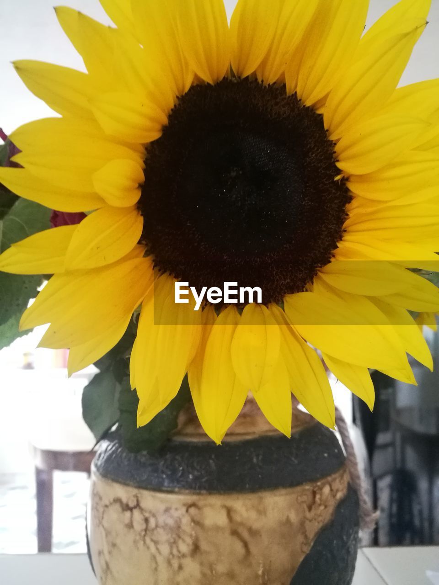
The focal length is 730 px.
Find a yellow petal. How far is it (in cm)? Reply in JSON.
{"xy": [164, 344], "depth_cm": 32.0}
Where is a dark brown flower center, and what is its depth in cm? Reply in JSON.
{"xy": [242, 190], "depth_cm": 33.1}
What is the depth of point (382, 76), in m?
0.309
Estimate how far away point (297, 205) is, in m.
0.343
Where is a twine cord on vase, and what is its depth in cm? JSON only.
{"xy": [356, 475], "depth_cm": 41.4}
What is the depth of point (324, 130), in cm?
33.8
